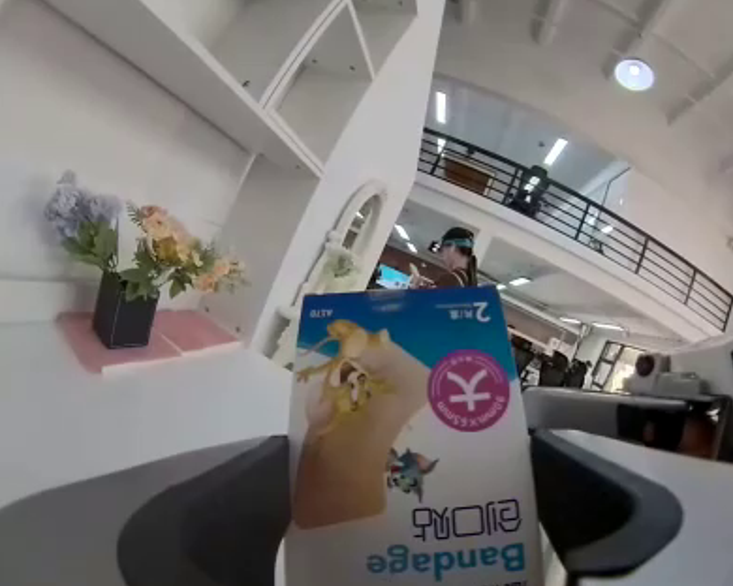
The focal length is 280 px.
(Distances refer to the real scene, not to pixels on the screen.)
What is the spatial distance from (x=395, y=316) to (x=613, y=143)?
227.58 inches

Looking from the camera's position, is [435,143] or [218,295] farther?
[435,143]

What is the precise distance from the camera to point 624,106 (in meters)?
3.203

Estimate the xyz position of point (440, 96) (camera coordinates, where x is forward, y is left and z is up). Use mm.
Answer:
(4385, -1211, 3539)

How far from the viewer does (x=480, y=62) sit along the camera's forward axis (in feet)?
12.276

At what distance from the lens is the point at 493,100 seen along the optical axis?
13.559 feet

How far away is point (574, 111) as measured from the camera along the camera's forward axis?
11.366ft

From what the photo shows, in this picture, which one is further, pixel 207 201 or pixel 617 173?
pixel 617 173

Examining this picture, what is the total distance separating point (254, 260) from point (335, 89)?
53.1cm

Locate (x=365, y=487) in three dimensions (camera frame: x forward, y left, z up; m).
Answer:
(0.085, 0.002, -0.066)

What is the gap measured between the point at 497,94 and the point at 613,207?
290.9 centimetres

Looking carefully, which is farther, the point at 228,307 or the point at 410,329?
the point at 228,307

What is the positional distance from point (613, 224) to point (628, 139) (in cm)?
156.0

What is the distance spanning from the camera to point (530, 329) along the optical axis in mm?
5179

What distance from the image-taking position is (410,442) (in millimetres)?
89

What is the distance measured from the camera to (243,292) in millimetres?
787

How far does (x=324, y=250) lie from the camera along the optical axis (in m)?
1.476

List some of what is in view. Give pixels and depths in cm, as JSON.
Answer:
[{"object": "box", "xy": [412, 472], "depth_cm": 8.4}]
